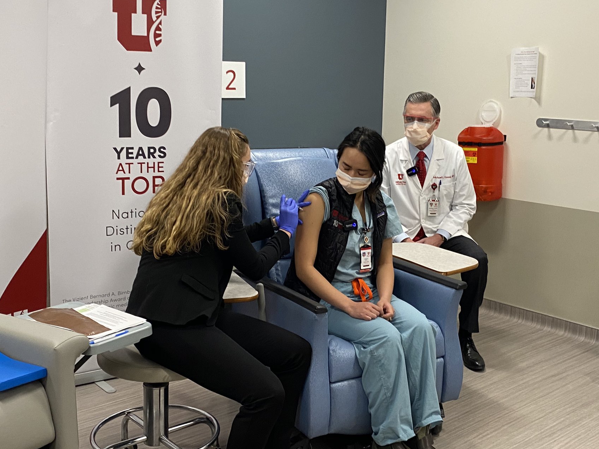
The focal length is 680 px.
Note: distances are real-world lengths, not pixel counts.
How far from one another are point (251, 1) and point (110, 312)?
232cm

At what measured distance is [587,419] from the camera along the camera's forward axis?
9.01 ft

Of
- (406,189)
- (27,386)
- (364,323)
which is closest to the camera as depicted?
(27,386)

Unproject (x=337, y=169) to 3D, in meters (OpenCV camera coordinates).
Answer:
(0.15, -0.22, 2.73)

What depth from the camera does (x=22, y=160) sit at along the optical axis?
267cm

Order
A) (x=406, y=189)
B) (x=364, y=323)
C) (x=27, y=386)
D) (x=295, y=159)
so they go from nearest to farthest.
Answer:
(x=27, y=386)
(x=364, y=323)
(x=295, y=159)
(x=406, y=189)

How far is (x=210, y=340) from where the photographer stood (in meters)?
2.05

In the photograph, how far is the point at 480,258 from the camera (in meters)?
3.32

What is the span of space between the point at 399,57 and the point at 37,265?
8.80ft

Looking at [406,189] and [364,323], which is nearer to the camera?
[364,323]

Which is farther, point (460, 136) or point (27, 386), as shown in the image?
point (460, 136)

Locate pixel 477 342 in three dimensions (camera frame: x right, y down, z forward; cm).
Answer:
(95, 63, 359)

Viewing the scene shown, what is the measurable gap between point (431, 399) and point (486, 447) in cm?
35

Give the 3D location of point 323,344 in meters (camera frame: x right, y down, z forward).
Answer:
(0.08, 0.41, 2.30)

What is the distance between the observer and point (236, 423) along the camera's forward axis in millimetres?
2012

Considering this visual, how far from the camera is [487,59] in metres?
3.92

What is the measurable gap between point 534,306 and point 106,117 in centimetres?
255

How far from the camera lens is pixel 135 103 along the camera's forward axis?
2.90 metres

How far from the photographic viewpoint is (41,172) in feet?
8.99

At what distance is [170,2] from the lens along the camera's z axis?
2914 millimetres

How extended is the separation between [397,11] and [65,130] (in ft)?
8.16

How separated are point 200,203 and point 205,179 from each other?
10 centimetres

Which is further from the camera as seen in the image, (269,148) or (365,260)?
(269,148)
